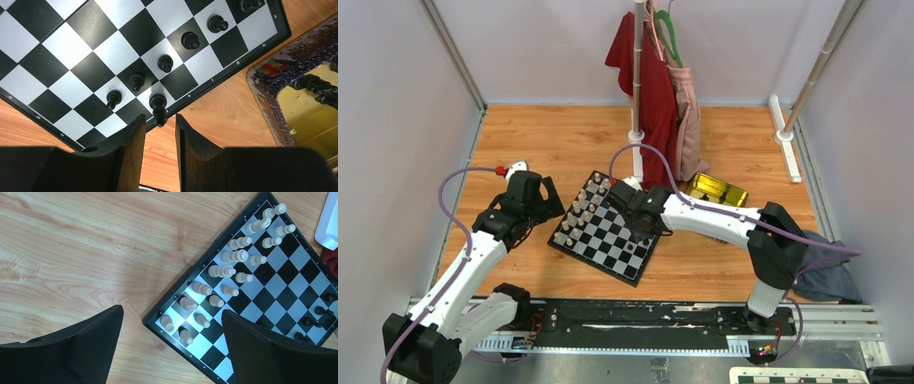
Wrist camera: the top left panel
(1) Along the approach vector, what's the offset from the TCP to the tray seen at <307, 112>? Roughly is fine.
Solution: about 2 in
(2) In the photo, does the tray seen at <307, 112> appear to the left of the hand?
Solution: no
